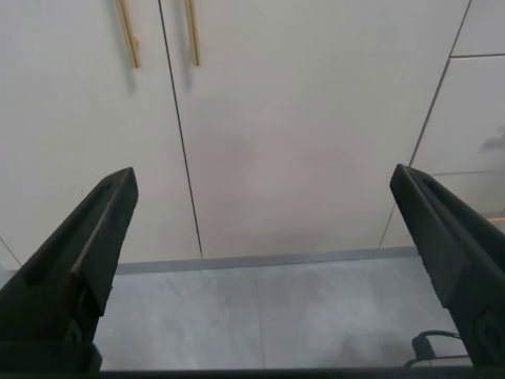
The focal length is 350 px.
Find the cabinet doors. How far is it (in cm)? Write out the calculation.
Location: (305, 125)
Edges: (184, 128), (420, 128)
Size in pixels = 420 - 184 = 236 px
Physical size ≈ 38.7 cm
Distance from the camera = focal length * physical size / size in pixels = 350 * 38.7 / 236 = 57.4 cm
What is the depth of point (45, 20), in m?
0.437
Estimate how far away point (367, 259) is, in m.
0.894
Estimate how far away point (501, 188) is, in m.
0.671
